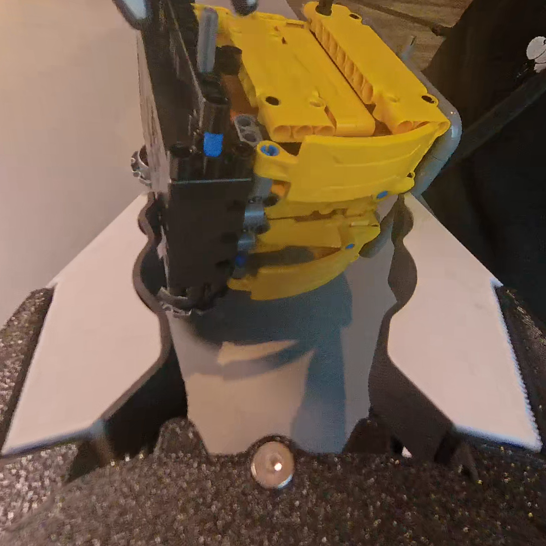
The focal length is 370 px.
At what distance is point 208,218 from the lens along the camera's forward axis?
10.3 cm

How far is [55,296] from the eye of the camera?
8.8 centimetres

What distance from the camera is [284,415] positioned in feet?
0.57

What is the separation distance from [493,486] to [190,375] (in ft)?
0.45

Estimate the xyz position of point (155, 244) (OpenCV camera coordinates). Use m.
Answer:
(-0.033, -0.009, 0.105)

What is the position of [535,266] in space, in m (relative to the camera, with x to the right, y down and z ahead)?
(0.149, -0.005, 0.206)

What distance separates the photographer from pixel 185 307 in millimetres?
141

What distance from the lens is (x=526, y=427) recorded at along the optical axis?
6.3 cm

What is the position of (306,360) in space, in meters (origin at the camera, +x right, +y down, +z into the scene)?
(0.017, 0.041, 0.188)

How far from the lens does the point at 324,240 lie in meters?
0.13

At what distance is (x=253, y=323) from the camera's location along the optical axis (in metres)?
0.19

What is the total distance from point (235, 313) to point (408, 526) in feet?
0.48

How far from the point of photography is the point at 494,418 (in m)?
0.06

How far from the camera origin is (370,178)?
0.11 m
